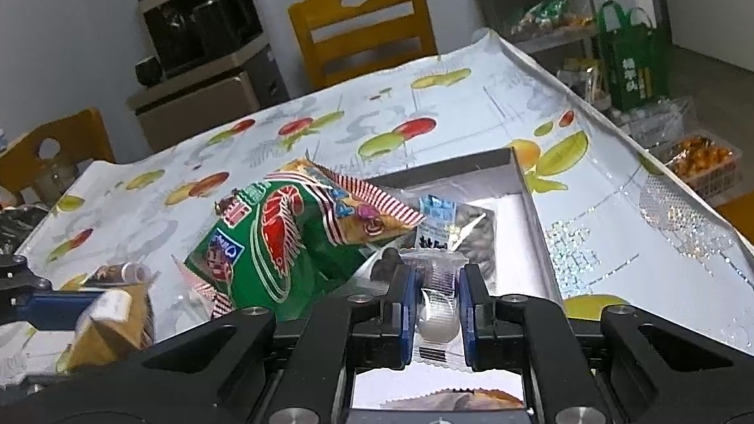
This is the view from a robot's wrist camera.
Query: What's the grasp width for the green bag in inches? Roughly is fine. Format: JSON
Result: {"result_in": 3}
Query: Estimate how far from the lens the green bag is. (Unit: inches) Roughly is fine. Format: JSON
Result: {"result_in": 9}
